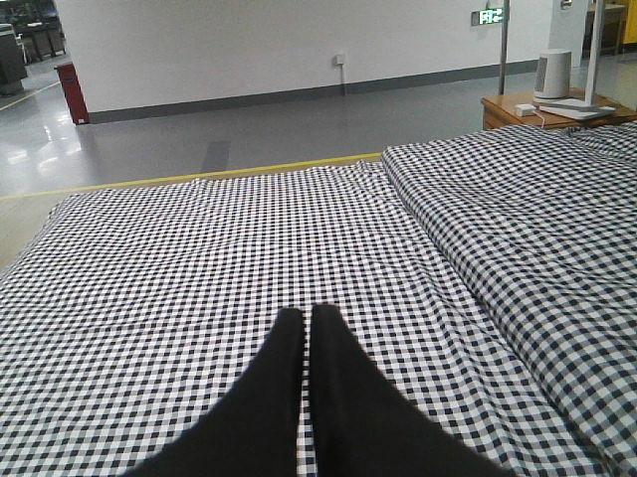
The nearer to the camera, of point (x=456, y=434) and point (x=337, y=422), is point (x=337, y=422).
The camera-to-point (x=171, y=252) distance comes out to 1.129 metres.
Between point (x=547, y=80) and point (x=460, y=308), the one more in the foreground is point (x=460, y=308).
